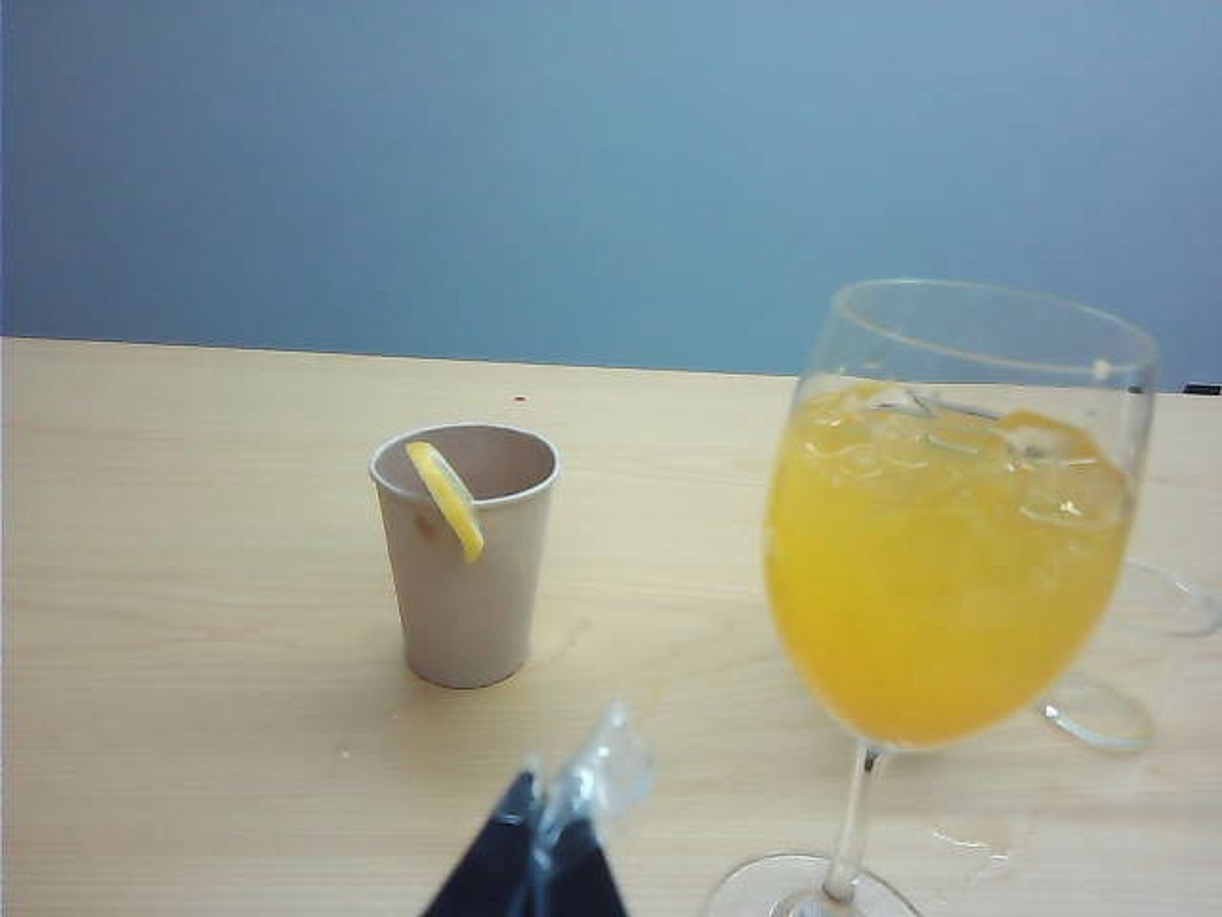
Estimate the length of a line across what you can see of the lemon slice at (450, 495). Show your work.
Actual span: about 4.3 cm
Opposite edges: (421, 442), (481, 551)
Span in the image = sqrt((481 - 421)^2 + (551 - 442)^2) = 124 px
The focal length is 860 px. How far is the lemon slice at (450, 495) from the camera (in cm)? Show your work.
Distance from the camera = focal length * actual span / span in the image = 860 * 4.3 / 124 = 29.8 cm
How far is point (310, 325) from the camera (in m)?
1.023
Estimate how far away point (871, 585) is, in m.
0.174
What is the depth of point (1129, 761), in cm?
35.2
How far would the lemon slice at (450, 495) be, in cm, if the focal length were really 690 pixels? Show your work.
Distance from the camera = focal length * actual span / span in the image = 690 * 4.3 / 124 = 23.9 cm
